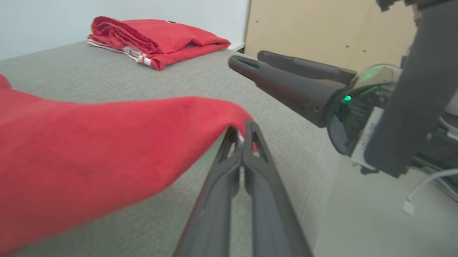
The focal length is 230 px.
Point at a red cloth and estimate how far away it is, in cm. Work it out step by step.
Position in the image: (173, 42)
Edge pixels: (92, 32), (205, 53)
Apparent size = sqrt((205 - 92)**2 + (53 - 32)**2) = 115 px
Real size ~ 20.3 cm
Depth = focal length * real size / apparent size = 230 * 20.3 / 115 = 40.6 cm
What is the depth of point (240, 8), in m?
1.219
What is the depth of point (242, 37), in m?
1.354
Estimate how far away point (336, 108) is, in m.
0.126
